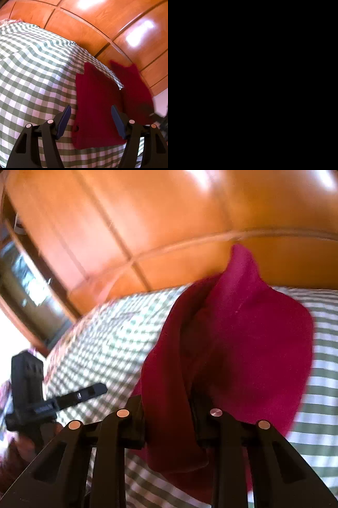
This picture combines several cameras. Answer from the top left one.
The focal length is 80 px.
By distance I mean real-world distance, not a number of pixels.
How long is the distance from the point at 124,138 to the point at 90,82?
199 millimetres

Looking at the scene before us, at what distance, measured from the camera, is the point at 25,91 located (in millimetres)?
136

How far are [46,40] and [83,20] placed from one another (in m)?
0.240

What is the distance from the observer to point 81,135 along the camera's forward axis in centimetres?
13.7

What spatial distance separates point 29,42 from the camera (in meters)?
0.204

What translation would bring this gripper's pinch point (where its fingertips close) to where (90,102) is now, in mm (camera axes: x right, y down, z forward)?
(10, 10, 79)

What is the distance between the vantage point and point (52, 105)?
16.1 cm

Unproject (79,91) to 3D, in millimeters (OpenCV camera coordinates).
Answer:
(-11, 22, 218)

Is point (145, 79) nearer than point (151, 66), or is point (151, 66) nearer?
point (151, 66)

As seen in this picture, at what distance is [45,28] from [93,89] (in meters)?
0.441

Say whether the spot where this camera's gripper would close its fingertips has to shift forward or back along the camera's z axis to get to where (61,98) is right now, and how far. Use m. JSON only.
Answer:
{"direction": "forward", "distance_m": 0.054}

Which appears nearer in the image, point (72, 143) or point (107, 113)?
point (72, 143)

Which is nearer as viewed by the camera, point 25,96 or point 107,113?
point 25,96

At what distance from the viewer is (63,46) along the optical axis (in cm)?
31.2

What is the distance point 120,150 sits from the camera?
0.186 meters

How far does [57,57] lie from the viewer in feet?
0.805

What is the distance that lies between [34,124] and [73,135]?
81 mm

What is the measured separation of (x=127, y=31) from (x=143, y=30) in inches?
4.63

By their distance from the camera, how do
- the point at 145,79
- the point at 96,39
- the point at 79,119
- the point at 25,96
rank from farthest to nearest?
the point at 145,79, the point at 96,39, the point at 79,119, the point at 25,96

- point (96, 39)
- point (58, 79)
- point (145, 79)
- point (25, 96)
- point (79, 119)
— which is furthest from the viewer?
point (145, 79)

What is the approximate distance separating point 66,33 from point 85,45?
0.140 metres

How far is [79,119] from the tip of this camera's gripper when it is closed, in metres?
0.056

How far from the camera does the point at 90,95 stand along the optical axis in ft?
0.723

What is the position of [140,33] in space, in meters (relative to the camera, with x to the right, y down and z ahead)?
(0.337, -0.316, 0.327)

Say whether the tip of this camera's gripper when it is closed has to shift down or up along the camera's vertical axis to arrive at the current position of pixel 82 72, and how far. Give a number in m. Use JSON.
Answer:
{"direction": "up", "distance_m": 0.080}

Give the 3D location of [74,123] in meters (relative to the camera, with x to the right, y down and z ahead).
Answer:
(-0.021, 0.086, 0.162)

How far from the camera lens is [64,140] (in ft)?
0.415
